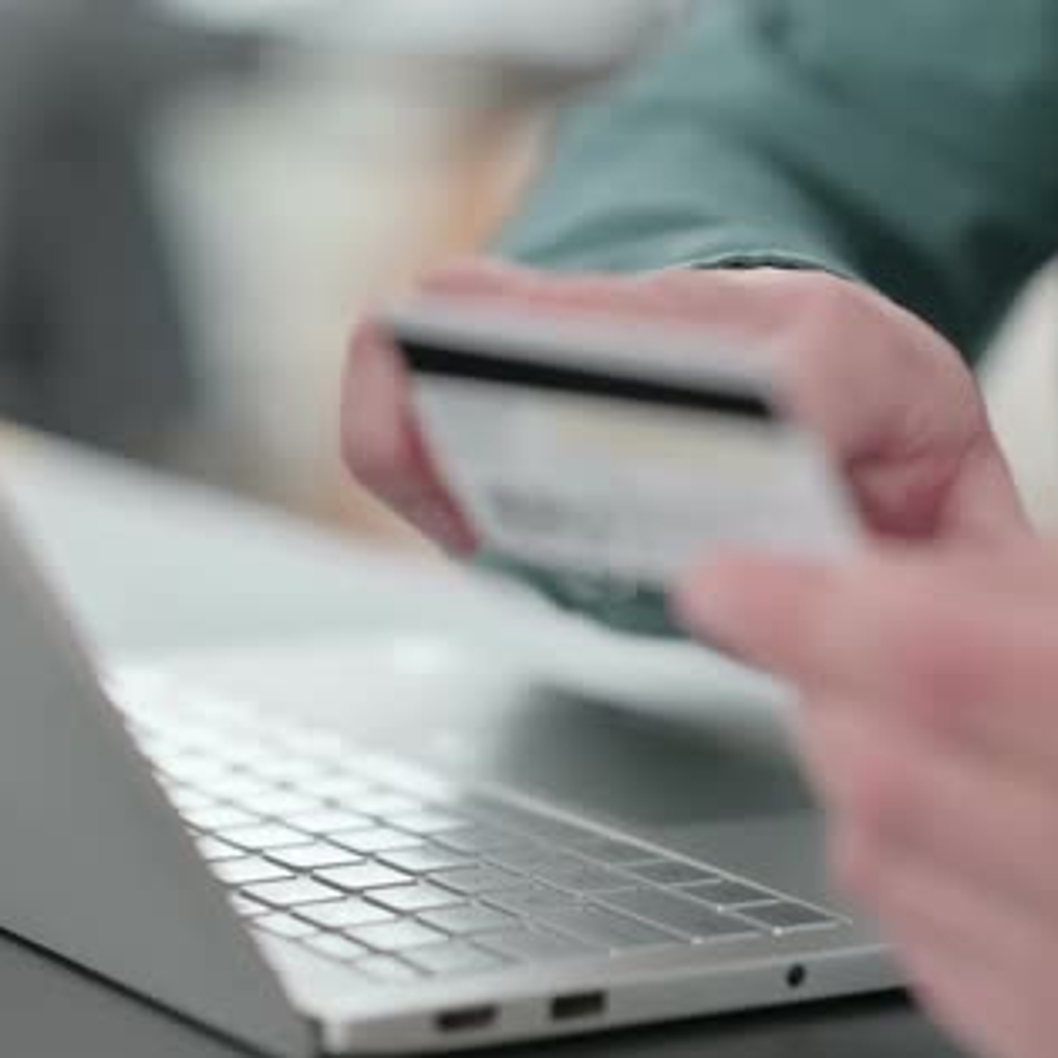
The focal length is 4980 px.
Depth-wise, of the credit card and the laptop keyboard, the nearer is the credit card.
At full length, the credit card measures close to 3.4 inches.
